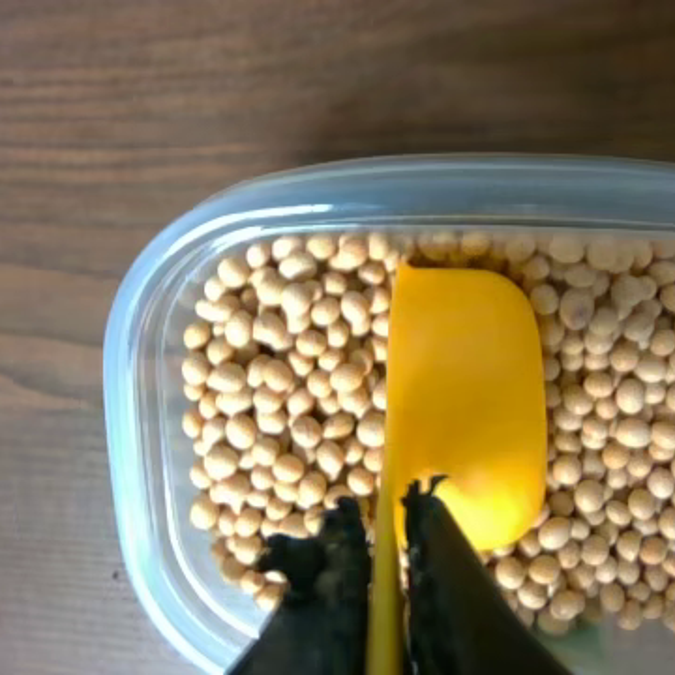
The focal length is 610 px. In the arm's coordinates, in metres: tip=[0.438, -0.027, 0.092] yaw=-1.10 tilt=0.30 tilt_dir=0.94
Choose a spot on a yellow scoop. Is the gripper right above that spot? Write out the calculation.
Yellow scoop: at (467, 424)
Where the gripper would land: (394, 457)
Offset right in the image ≈ 0.015 m
Offset up in the image ≈ 0.016 m
Image right, in the arm's axes = (cos(yaw), sin(yaw)) = (cos(-1.10), sin(-1.10)) = (0.454, -0.891)
Image up, in the arm's axes = (-sin(yaw), cos(yaw)) = (0.891, 0.454)
Move = offset right × image right + offset up × image up = 0.015 × (0.454, -0.891) + 0.016 × (0.891, 0.454) = (0.021, -0.006) m
Goal = tip + move = (0.438, -0.027) + (0.021, -0.006) = (0.459, -0.033) m
Length of the move = √(0.021² + (-0.006)²) = 0.022 m
Lined up (within 0.02 m)? 0.022 ≥ 0.02, so no
